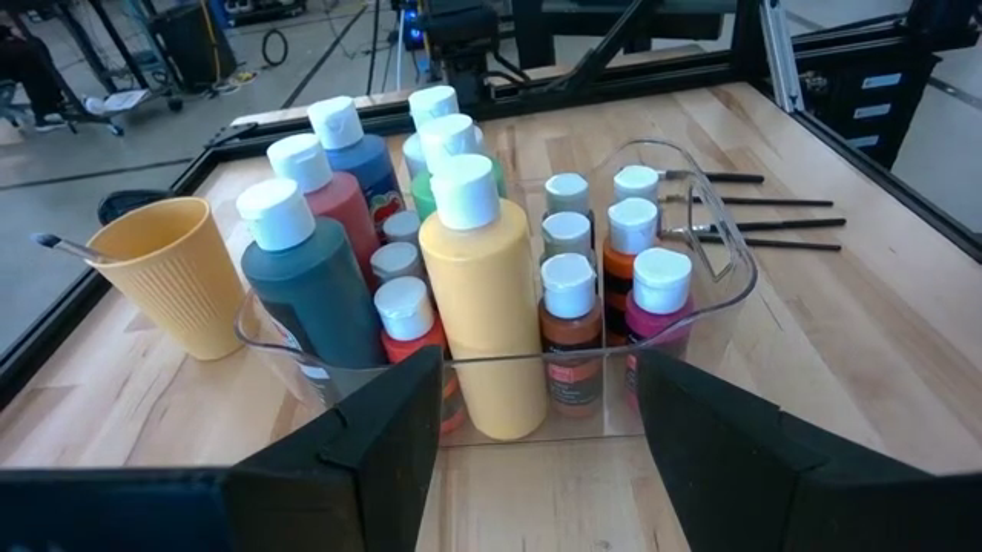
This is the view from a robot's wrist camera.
[request] Which half, bottom or top, does the cup occupy after the frame is given a three-quarter turn clockwise?
[reply] bottom
[request] Say the cup is blown leftward. Does it drift toward the edge or the middle of the image?
[reply] the edge
